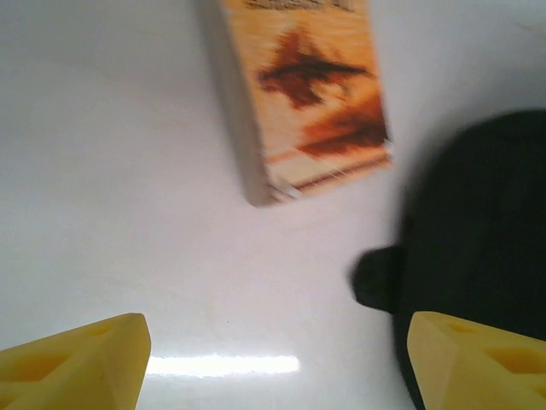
### Does the part of the black cover near column 467, row 260 fall inside the left half of the frame?
no

### With the gripper at the image centre, which of its sides is more likely to bump the black cover near column 467, row 260, left or right?
right

